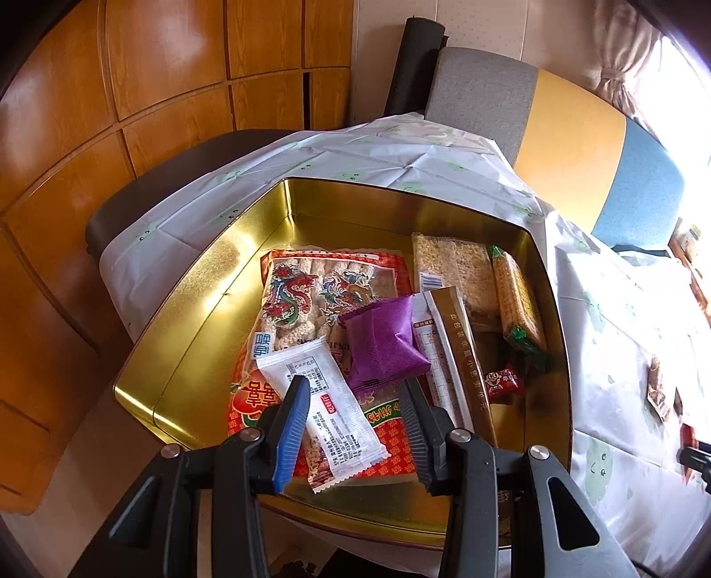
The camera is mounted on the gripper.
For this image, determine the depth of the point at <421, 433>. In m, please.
0.081 m
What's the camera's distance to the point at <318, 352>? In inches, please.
6.9 in
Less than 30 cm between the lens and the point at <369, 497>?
Yes
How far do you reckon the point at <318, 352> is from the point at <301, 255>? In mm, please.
103 mm
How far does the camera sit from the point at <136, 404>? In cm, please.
13.6 cm
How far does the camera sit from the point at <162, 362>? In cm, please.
16.6 cm
